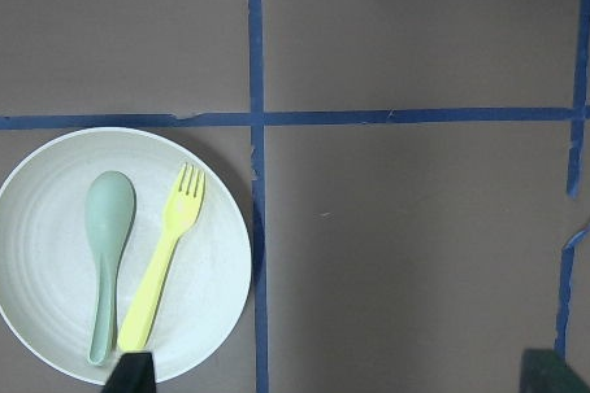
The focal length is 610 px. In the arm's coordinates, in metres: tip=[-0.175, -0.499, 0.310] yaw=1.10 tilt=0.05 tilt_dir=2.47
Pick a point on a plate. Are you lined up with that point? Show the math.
Plate: pixel (38, 254)
Where the gripper would land: (313, 205)
Error right in the picture ≈ -0.214 m
Error up in the picture ≈ -0.035 m
Picture right, in the arm's axes = (cos(yaw), sin(yaw)) = (cos(1.10), sin(1.10)) = (0.454, 0.891)
Picture up, in the arm's axes = (-sin(yaw), cos(yaw)) = (-0.891, 0.454)
Move = error right × picture right + error up × picture up = -0.214 × (0.454, 0.891) + (-0.035) × (-0.891, 0.454) = (-0.066, -0.207) m
Target = tip + move = (-0.175, -0.499) + (-0.066, -0.207) = (-0.241, -0.706) m
Length of the move = √((-0.066)² + (-0.207)²) = 0.217 m
Lined up (within 0.02 m)? 0.217 ≥ 0.02, so no
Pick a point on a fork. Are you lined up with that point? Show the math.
Fork: pixel (185, 199)
Where the gripper would land: (313, 205)
Error right in the picture ≈ -0.097 m
Error up in the picture ≈ 0.008 m
Picture right, in the arm's axes = (cos(yaw), sin(yaw)) = (cos(1.10), sin(1.10)) = (0.454, 0.891)
Picture up, in the arm's axes = (-sin(yaw), cos(yaw)) = (-0.891, 0.454)
Move = error right × picture right + error up × picture up = -0.097 × (0.454, 0.891) + 0.008 × (-0.891, 0.454) = (-0.051, -0.083) m
Target = tip + move = (-0.175, -0.499) + (-0.051, -0.083) = (-0.226, -0.582) m
Length of the move = √((-0.051)² + (-0.083)²) = 0.097 m
Lined up (within 0.02 m)? 0.097 ≥ 0.02, so no
